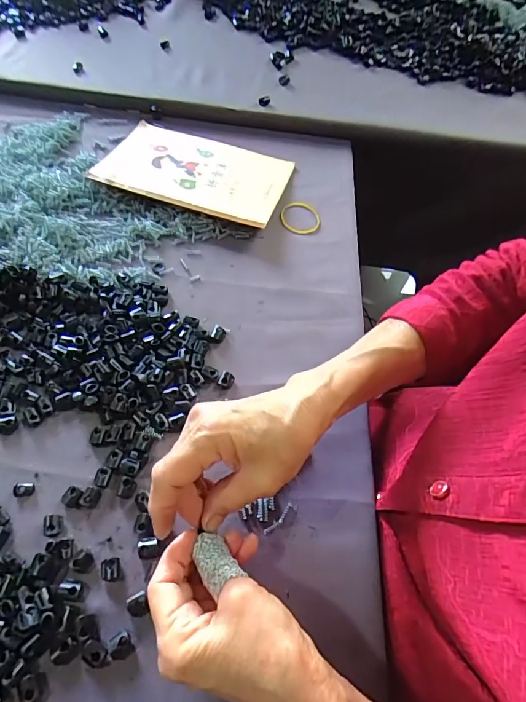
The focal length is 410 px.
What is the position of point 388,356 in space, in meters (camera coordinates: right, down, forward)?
(0.088, 0.004, 0.297)

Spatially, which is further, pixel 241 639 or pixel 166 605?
pixel 166 605

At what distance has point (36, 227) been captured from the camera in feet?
1.354

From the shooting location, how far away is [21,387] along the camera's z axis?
1.099ft

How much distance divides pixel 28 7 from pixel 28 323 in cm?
59.6

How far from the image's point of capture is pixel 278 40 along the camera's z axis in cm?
67.3

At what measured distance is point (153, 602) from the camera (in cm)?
22.4

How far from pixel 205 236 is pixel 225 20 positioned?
480 millimetres

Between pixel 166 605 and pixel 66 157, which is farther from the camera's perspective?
pixel 66 157

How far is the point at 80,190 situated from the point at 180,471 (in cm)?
37.9

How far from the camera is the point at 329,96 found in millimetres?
628

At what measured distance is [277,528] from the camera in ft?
1.009

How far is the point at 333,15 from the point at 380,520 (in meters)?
0.787

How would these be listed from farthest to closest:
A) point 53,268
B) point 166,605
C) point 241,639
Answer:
point 53,268, point 166,605, point 241,639

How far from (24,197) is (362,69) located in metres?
0.545

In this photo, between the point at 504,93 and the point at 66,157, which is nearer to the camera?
the point at 66,157

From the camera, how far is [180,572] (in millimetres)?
244

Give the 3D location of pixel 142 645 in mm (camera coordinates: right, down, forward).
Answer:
(-79, 193, 261)

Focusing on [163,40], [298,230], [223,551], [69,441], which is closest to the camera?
[223,551]

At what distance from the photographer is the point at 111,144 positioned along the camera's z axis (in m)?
0.535

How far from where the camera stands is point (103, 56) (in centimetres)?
63.0

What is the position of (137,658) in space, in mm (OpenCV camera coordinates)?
(-81, 199, 257)

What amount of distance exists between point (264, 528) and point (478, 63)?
76.3 cm
